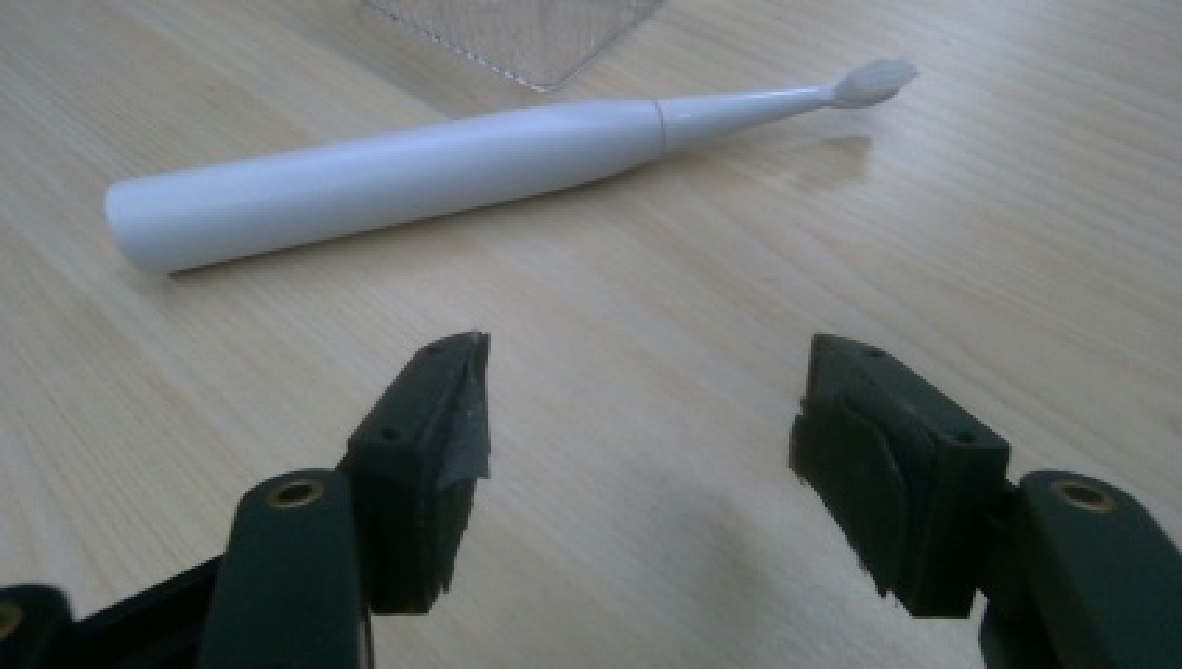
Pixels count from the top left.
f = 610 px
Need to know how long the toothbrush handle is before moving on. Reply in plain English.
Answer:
The actual length of the toothbrush handle is close to 5.9 in.
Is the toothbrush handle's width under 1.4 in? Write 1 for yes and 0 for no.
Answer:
1
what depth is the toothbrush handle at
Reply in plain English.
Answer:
Measured from the camera, the toothbrush handle is 6.3 in away.
